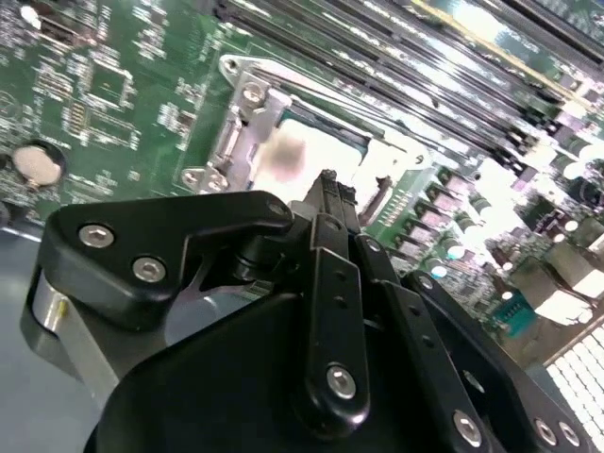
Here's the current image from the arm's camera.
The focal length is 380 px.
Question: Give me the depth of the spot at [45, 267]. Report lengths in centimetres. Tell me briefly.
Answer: In camera coordinates, the spot at [45, 267] has a depth of 7.0 cm.

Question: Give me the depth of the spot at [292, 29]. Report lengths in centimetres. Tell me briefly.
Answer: In camera coordinates, the spot at [292, 29] has a depth of 14.5 cm.

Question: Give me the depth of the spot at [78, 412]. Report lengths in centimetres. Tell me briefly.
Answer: In camera coordinates, the spot at [78, 412] has a depth of 27.4 cm.

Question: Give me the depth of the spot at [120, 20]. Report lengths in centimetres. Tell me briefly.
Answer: In camera coordinates, the spot at [120, 20] has a depth of 14.5 cm.

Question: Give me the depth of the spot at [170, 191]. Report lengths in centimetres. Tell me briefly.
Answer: In camera coordinates, the spot at [170, 191] has a depth of 18.5 cm.

